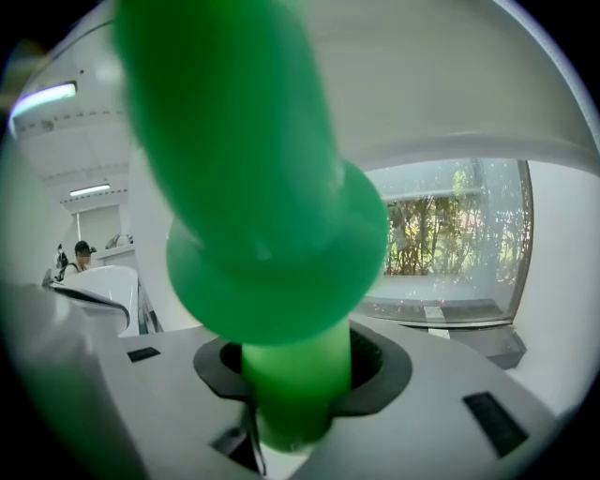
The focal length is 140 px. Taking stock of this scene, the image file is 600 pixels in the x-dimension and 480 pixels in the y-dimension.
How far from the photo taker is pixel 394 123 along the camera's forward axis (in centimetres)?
7.9

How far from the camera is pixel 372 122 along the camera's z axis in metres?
0.087

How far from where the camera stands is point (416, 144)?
77mm

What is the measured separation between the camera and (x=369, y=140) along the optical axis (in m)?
0.094

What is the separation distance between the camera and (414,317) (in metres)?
0.227

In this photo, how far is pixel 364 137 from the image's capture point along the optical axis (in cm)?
9.5

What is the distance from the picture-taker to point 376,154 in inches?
3.77

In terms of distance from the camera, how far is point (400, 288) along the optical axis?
30.2 centimetres

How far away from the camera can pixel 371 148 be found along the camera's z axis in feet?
0.314
